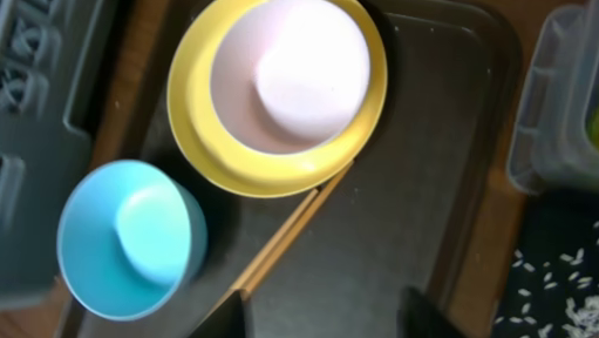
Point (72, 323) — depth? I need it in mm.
348

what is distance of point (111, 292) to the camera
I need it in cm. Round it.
31

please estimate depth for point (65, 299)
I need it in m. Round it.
0.36

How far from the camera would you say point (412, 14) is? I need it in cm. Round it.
30

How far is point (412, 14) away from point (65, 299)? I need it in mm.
398

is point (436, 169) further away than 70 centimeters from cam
No

